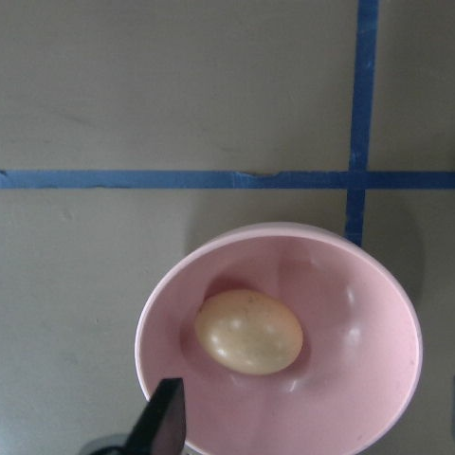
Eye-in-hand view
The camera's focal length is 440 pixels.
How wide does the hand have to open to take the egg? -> 5.6 centimeters
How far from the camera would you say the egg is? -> 22.2 centimeters
